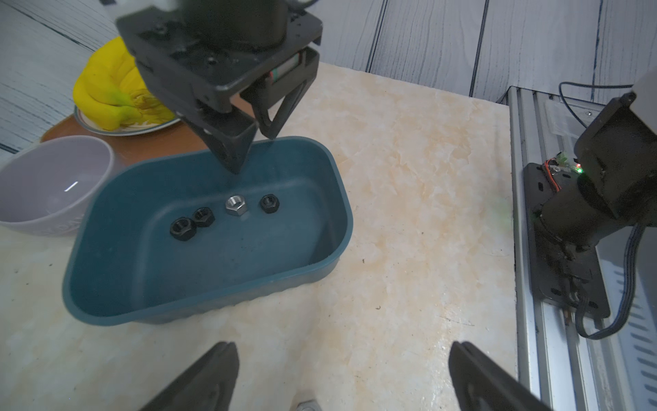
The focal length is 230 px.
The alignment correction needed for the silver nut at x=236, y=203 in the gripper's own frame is 0.125 m to the left and 0.028 m down.
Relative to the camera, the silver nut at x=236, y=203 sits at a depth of 0.287 m.
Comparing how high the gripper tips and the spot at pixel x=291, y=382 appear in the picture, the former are higher.
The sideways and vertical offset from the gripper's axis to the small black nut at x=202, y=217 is 0.158 m to the left and 0.036 m down.
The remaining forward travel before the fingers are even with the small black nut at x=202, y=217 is 0.179 m.
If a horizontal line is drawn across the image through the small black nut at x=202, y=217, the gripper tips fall below it.
